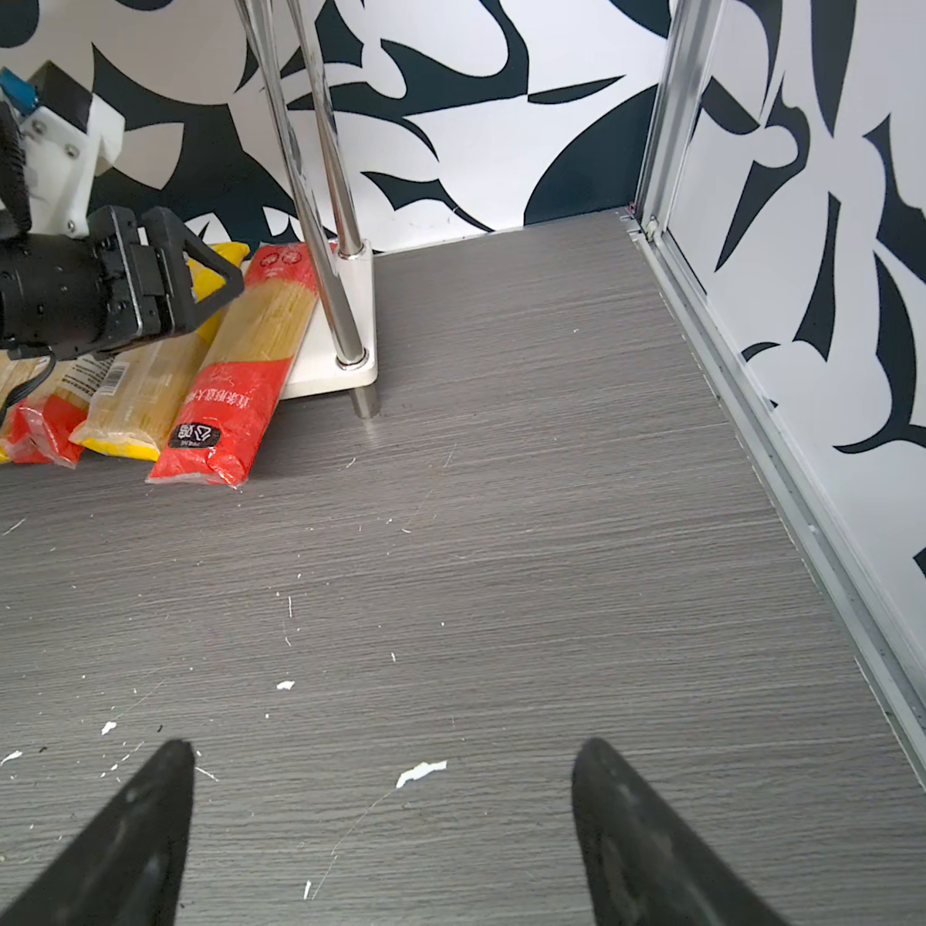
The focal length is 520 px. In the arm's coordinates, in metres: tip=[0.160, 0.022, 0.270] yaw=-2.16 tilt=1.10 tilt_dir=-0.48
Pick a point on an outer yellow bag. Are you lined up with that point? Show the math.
Outer yellow bag: at (144, 387)
Going straight down, the gripper lands at: (481, 833)
Offset right in the picture: about -0.245 m
Offset up in the picture: about 0.296 m
Picture right, in the arm's axes = (cos(yaw), sin(yaw)) = (cos(-2.16), sin(-2.16)) = (-0.556, -0.831)
Picture up, in the arm's axes = (-sin(yaw), cos(yaw)) = (0.831, -0.556)
Move = offset right * picture right + offset up * picture up = -0.245 * (-0.556, -0.831) + 0.296 * (0.831, -0.556) = (0.382, 0.039) m
Goal = tip + move = (0.160, 0.022) + (0.382, 0.039) = (0.542, 0.061) m
Distance to move = sqrt(0.382^2 + 0.039^2) = 0.384 m
Lined up (within 0.02 m)? 0.384 >= 0.02, so no
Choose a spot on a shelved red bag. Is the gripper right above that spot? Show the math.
Shelved red bag: at (237, 387)
Going straight down, the gripper lands at: (481, 833)
Offset right in the picture: about -0.160 m
Offset up in the picture: about 0.282 m
Picture right, in the arm's axes = (cos(yaw), sin(yaw)) = (cos(-2.16), sin(-2.16)) = (-0.556, -0.831)
Picture up, in the arm's axes = (-sin(yaw), cos(yaw)) = (0.831, -0.556)
Move = offset right * picture right + offset up * picture up = -0.160 * (-0.556, -0.831) + 0.282 * (0.831, -0.556) = (0.323, -0.024) m
Goal = tip + move = (0.160, 0.022) + (0.323, -0.024) = (0.483, -0.002) m
Distance to move = sqrt(0.323^2 + (-0.024)^2) = 0.324 m
Lined up (within 0.02 m)? 0.324 >= 0.02, so no
